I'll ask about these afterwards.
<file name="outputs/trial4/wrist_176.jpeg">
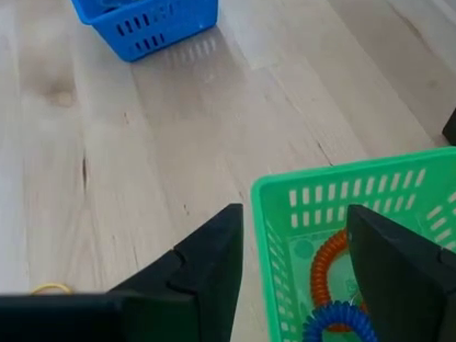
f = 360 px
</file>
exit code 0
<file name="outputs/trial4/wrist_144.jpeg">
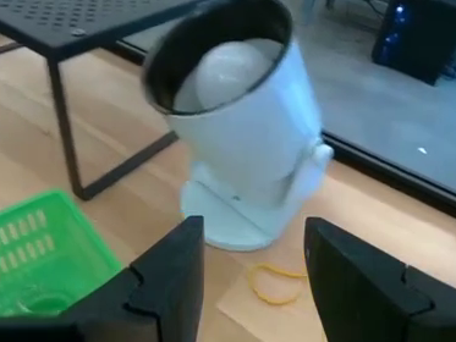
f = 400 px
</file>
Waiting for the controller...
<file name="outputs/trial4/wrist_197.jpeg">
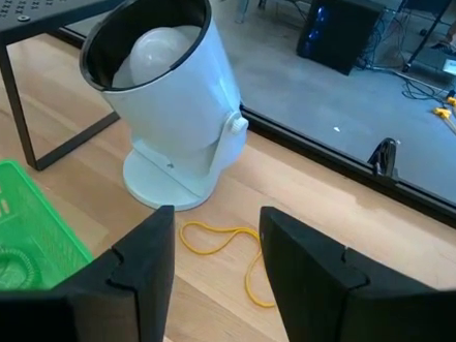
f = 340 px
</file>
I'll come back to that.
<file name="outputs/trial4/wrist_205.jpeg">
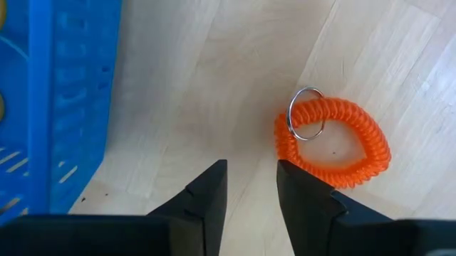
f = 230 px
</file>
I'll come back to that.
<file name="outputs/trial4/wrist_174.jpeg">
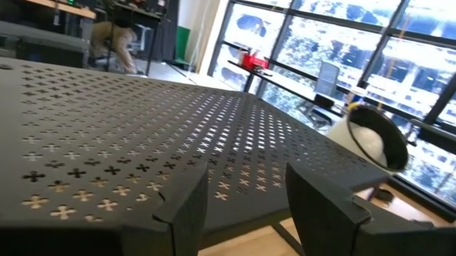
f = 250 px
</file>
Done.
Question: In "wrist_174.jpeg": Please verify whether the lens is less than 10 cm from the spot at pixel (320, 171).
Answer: No.

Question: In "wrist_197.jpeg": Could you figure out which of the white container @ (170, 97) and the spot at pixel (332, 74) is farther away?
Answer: That would be the spot at pixel (332, 74).

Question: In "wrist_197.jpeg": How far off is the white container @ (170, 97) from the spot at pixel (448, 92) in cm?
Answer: Roughly 311.9 cm in a straight line.

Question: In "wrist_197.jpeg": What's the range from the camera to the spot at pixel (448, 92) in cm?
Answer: 276.7 cm, roughly.

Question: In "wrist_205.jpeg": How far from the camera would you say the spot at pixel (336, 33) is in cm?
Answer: It's about 10.2 cm away.

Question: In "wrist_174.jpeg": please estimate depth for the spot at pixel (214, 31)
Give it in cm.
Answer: Roughly 461.2 cm.

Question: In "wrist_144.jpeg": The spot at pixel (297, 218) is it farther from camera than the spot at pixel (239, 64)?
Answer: Yes.

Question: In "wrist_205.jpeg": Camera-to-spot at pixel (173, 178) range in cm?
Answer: 12.1 cm, roughly.

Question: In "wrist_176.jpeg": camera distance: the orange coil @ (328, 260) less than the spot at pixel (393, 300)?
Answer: No.

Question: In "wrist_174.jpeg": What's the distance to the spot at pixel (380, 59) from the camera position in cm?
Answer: 302.7 cm.

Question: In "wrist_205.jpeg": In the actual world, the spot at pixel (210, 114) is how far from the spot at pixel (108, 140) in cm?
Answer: Looks like 5.3 cm.

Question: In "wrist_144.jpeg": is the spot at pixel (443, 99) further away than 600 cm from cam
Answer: No.

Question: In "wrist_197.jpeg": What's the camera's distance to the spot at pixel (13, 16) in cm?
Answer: 25.4 cm from the camera.

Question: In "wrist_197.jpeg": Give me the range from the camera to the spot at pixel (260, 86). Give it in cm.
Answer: Roughly 226.0 cm.

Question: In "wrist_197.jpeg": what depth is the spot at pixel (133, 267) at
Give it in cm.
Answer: Its depth is about 6.3 cm.

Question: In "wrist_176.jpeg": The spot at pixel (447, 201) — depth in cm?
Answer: The spot at pixel (447, 201) sits about 18.3 cm away.

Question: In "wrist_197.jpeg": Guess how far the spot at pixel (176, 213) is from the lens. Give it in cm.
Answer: It's roughly 34.4 cm from the lens.

